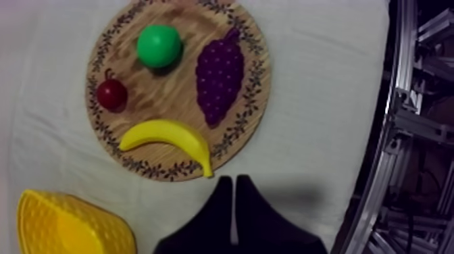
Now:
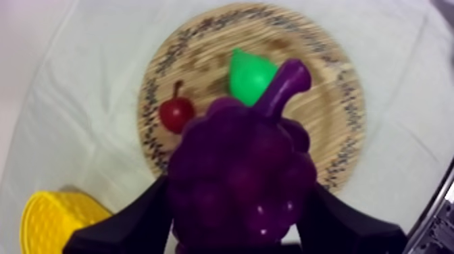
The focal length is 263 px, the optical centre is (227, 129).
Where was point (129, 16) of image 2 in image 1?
[68, 40]
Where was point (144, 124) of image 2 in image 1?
[93, 114]
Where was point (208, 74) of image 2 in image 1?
[129, 57]
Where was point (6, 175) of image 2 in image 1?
[9, 208]
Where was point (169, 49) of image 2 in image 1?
[98, 50]
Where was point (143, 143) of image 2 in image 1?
[95, 129]
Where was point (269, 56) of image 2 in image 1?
[171, 25]
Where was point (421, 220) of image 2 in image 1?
[379, 120]
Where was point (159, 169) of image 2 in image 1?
[110, 146]
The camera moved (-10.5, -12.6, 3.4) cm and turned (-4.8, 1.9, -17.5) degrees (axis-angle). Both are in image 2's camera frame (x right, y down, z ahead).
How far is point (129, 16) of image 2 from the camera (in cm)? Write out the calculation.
Same point in image 1: (68, 40)
Lens distortion: too large to triangulate
Depth by eye ~ 38.3 cm
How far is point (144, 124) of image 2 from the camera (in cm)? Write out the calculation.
Same point in image 1: (93, 114)
Lens distortion: too large to triangulate
Depth by eye ~ 37.5 cm
